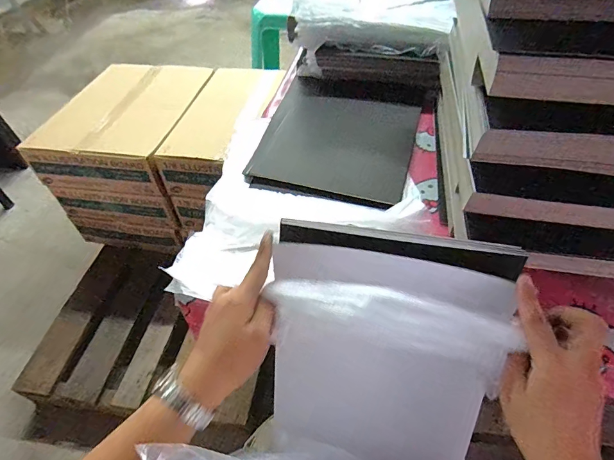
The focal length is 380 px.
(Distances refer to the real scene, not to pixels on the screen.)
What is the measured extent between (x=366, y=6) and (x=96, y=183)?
0.884 meters

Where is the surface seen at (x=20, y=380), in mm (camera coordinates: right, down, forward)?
(-800, 423, 1049)

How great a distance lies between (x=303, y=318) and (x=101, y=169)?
0.953m

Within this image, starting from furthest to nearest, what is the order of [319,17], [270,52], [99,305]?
[270,52]
[99,305]
[319,17]

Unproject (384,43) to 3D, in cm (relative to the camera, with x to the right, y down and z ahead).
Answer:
(15.8, -38.0, 76.4)

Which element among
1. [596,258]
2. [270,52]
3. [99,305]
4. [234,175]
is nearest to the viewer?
[596,258]

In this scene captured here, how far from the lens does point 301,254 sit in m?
0.380

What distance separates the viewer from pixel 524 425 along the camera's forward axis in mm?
308

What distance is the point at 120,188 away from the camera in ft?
3.649

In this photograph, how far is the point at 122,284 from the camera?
122.3 centimetres

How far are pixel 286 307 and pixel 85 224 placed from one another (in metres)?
1.164

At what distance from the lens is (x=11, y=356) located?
1.252 metres

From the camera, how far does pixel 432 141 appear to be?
703mm

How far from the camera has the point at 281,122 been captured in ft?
2.391

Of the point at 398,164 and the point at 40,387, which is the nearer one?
the point at 398,164

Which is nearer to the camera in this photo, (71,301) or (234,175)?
(234,175)

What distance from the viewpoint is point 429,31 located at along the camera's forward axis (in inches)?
28.67

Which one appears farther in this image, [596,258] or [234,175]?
[234,175]

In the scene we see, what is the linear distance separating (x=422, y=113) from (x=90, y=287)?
3.757ft

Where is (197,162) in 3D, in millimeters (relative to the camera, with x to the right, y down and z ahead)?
(-296, -183, 1018)

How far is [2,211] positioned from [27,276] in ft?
1.353

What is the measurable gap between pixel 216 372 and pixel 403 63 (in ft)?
2.296

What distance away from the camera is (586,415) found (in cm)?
29.0
